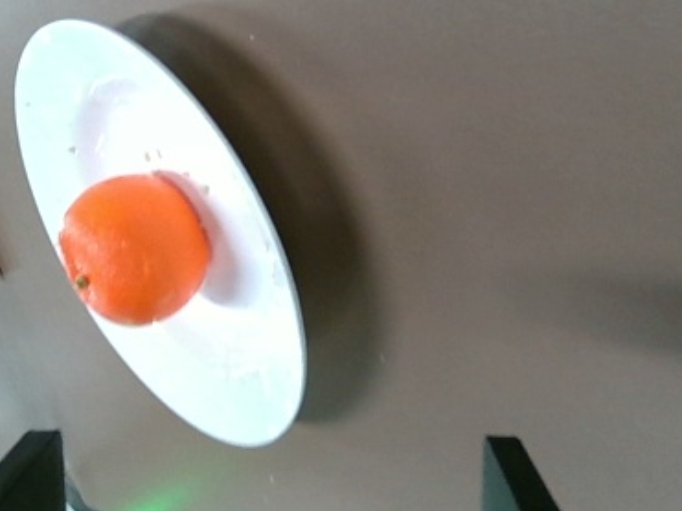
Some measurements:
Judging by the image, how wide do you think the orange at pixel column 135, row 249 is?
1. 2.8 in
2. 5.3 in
1
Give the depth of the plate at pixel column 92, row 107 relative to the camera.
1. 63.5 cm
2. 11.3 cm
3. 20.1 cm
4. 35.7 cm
4
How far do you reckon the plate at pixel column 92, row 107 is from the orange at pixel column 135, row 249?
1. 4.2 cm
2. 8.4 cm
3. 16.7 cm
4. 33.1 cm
2
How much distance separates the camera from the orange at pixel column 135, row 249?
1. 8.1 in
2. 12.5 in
2
